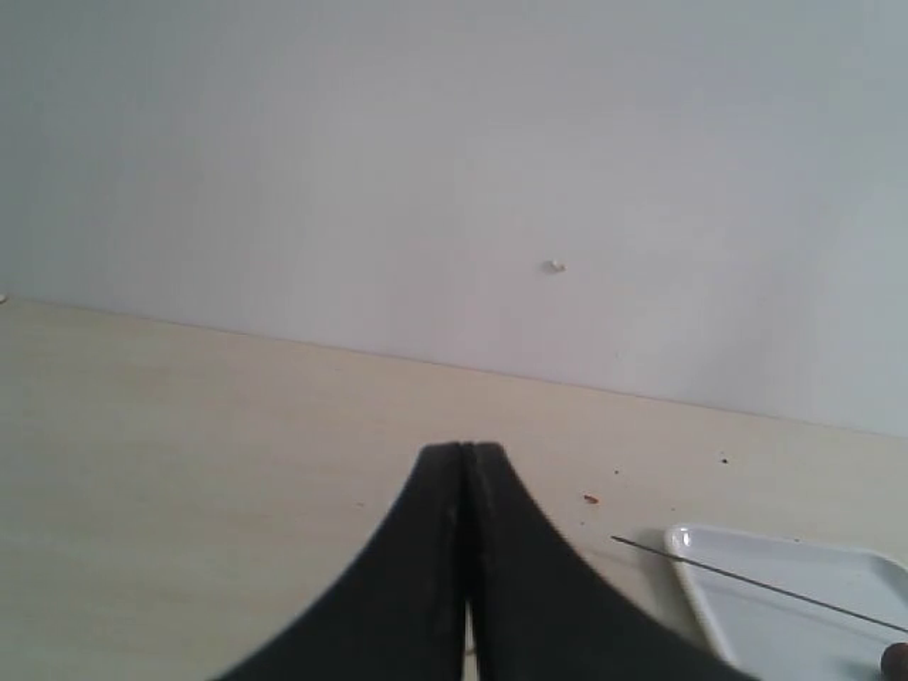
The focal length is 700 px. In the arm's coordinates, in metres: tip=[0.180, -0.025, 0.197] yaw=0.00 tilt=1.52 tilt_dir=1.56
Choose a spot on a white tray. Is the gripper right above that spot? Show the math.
White tray: pixel (771, 634)
Going straight down, the gripper lands: below the picture
Error right in the picture ≈ 0.255 m
Error up in the picture ≈ 0.223 m
Picture right, in the arm's axes = (cos(yaw), sin(yaw)) = (cos(0.00), sin(0.00)) = (1.000, 0.000)
Picture up, in the arm's axes = (-sin(yaw), cos(yaw)) = (0.000, 1.000)
Move = error right × picture right + error up × picture up = 0.255 × (1.000, 0.000) + 0.223 × (0.000, 1.000) = (0.255, 0.223) m
Target = tip + move = (0.180, -0.025) + (0.255, 0.223) = (0.435, 0.198) m
Length of the move = √(0.255² + 0.223²) = 0.339 m
Lined up (within 0.02 m)? 0.339 ≥ 0.02, so no
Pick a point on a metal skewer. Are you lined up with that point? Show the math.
Metal skewer: pixel (711, 568)
Going straight down, the gripper lands: below the picture
Error right in the picture ≈ 0.238 m
Error up in the picture ≈ 0.278 m
Picture right, in the arm's axes = (cos(yaw), sin(yaw)) = (cos(0.00), sin(0.00)) = (1.000, 0.000)
Picture up, in the arm's axes = (-sin(yaw), cos(yaw)) = (0.000, 1.000)
Move = error right × picture right + error up × picture up = 0.238 × (1.000, 0.000) + 0.278 × (0.000, 1.000) = (0.238, 0.278) m
Target = tip + move = (0.180, -0.025) + (0.238, 0.278) = (0.418, 0.253) m
Length of the move = √(0.238² + 0.278²) = 0.366 m
Lined up (within 0.02 m)? 0.366 ≥ 0.02, so no
